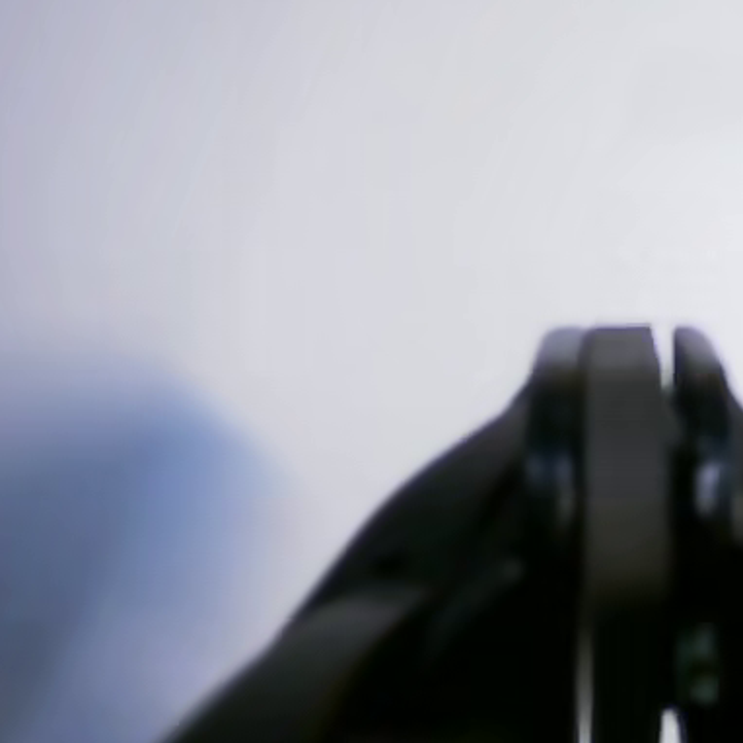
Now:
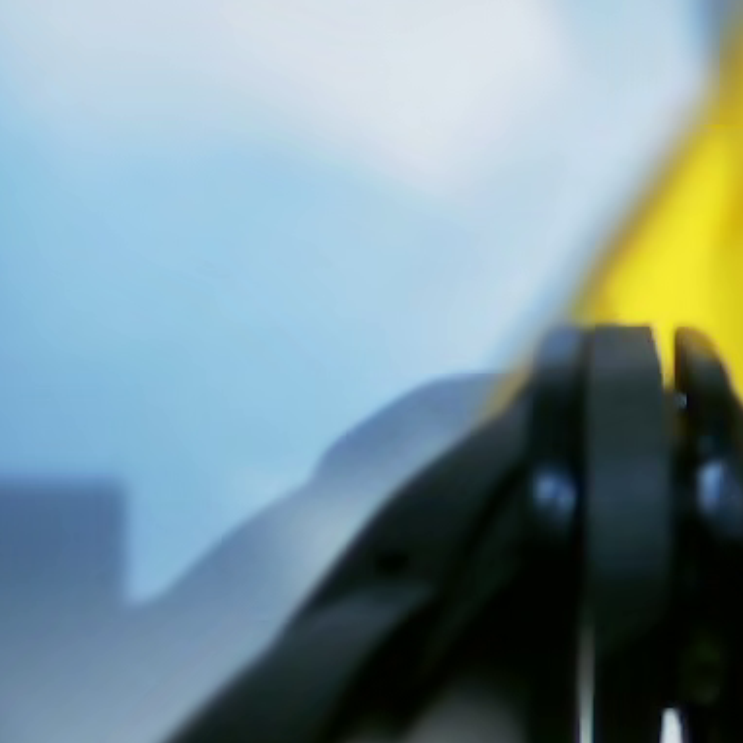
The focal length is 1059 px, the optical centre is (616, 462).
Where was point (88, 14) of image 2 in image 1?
out of view
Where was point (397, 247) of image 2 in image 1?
out of view
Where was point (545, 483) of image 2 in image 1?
on the gripper
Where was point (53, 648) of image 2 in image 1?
out of view
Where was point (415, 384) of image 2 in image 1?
out of view
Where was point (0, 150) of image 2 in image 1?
out of view
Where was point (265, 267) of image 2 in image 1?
out of view
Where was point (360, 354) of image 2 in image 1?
out of view
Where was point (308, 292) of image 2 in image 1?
out of view
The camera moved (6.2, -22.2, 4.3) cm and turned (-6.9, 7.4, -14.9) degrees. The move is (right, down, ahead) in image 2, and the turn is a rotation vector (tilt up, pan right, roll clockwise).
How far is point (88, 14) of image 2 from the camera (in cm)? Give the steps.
Same point in image 1: out of view, so can't triangulate
Estimated depth ≈ 13.0 cm
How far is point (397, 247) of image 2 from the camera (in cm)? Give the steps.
Same point in image 1: out of view, so can't triangulate
Estimated depth ≈ 13.5 cm
